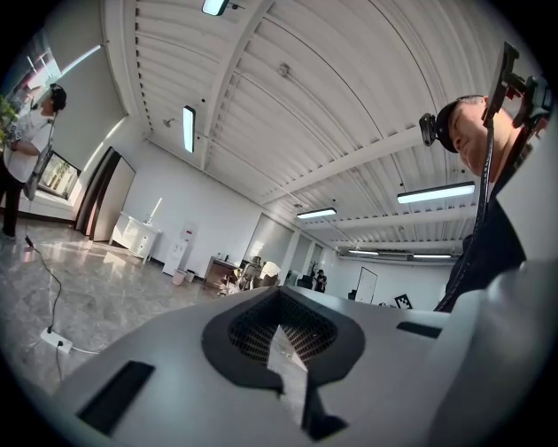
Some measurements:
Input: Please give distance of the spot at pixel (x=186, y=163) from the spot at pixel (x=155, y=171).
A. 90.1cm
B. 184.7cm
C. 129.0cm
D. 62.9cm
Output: A
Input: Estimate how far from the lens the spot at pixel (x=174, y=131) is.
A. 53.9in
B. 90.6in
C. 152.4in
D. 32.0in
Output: B
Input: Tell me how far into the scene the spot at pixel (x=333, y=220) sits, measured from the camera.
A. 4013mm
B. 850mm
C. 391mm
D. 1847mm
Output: A
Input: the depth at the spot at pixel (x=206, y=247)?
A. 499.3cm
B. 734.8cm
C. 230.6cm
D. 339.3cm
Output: D
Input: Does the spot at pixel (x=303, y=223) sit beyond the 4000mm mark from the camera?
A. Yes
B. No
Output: A
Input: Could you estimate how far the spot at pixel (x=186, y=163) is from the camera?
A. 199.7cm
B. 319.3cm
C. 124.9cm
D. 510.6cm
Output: B
